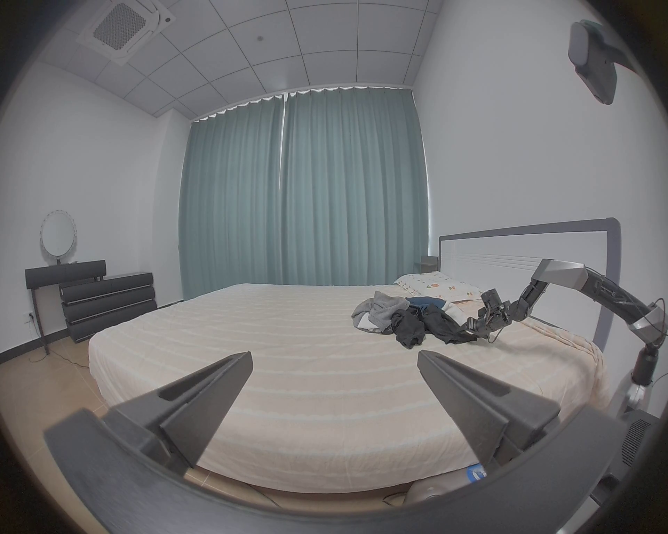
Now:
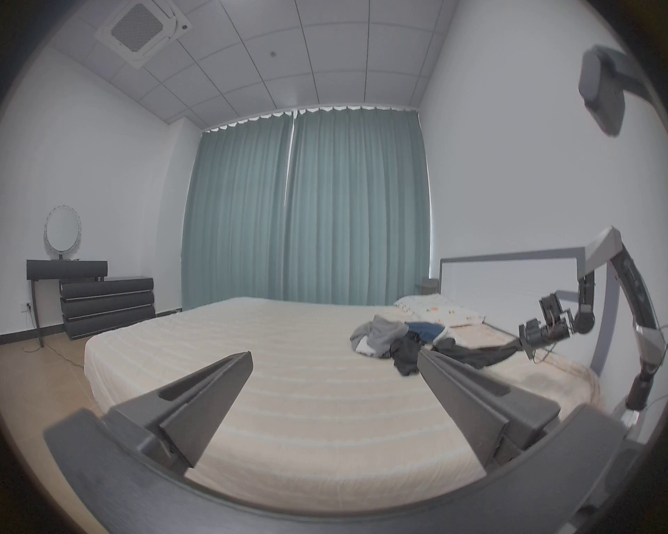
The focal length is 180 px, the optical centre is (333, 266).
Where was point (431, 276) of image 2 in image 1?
[430, 254]
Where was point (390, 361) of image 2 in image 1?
[393, 336]
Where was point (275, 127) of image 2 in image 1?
[265, 111]
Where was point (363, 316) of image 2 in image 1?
[363, 295]
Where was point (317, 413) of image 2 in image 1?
[322, 388]
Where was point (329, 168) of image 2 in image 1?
[323, 149]
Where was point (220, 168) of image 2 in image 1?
[212, 157]
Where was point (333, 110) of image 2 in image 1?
[324, 90]
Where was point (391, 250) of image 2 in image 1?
[390, 229]
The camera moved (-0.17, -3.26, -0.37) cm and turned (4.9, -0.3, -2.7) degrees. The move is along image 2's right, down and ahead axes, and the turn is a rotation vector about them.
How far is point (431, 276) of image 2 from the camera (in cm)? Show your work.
Match in image 1: (430, 254)
Lens distortion: too large to triangulate
Depth by eye ≈ 183.9 cm
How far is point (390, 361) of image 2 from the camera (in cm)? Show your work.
Match in image 1: (393, 336)
Lens distortion: too large to triangulate
Depth by eye ≈ 63.2 cm
